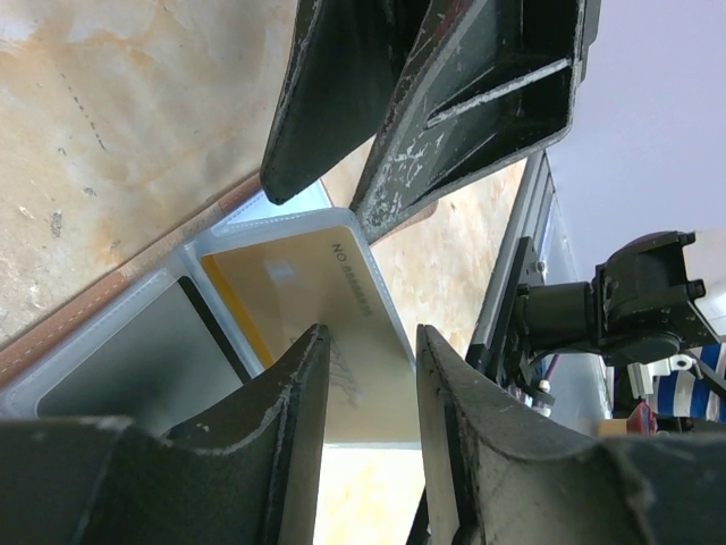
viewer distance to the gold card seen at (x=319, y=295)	6 in
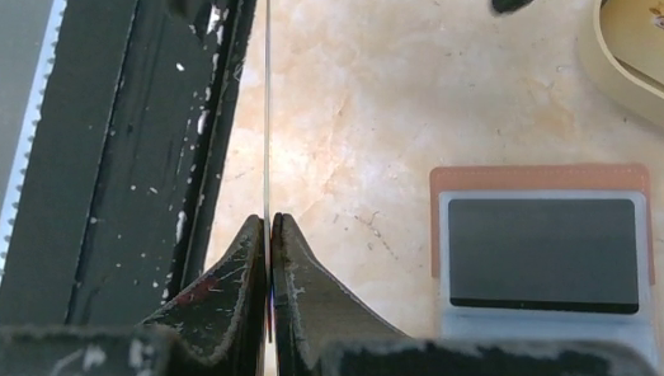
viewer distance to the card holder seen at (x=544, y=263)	11 in
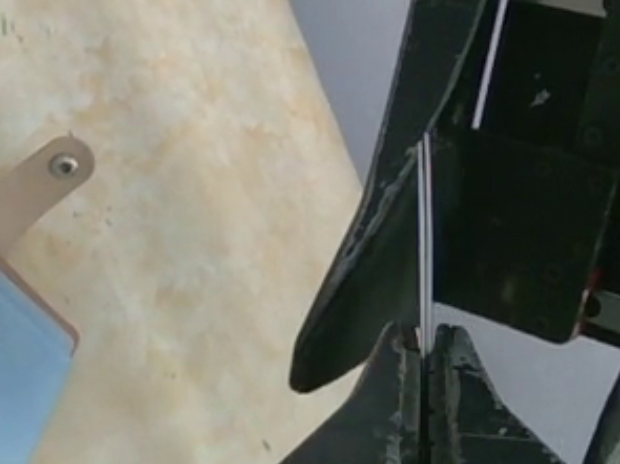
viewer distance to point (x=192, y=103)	21 in
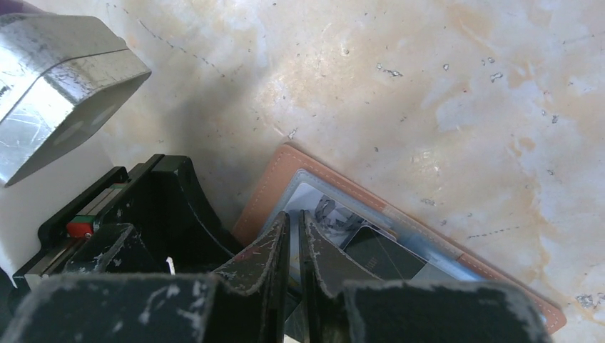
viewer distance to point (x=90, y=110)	3 in
